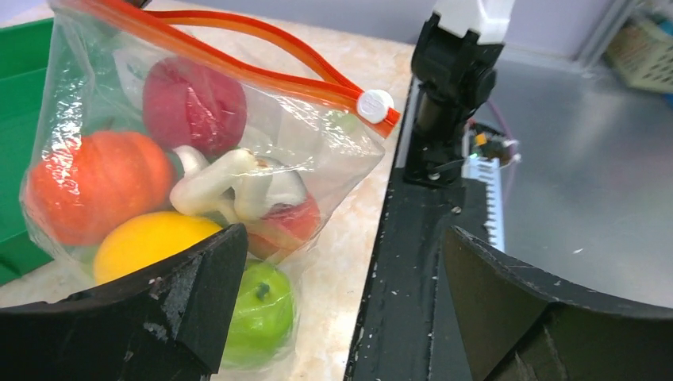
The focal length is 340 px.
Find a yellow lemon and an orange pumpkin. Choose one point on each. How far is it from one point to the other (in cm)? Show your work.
Yellow lemon: pixel (159, 233), depth: about 19.3 cm
Orange pumpkin: pixel (99, 182), depth: about 19.4 cm
Difference in the image plane: about 4.6 cm
Depth difference = 19.4 - 19.3 = 0.1 cm
Distance = sqrt(difference in the image plane^2 + depth difference^2) = sqrt(4.6^2 + 0.1^2) = 4.6 cm
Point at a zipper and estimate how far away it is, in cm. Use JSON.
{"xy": [335, 93], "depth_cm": 17.4}
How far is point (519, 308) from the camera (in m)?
0.083
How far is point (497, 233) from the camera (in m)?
0.372
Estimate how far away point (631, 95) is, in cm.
58.1
